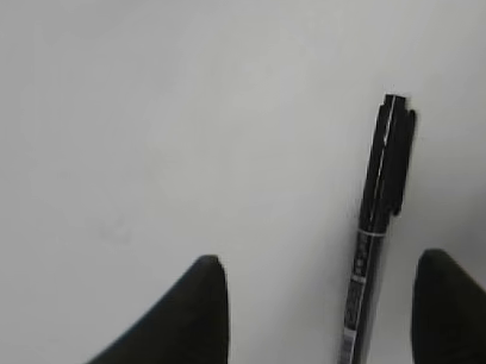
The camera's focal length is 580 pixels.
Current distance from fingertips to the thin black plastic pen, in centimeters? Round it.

~9 centimeters

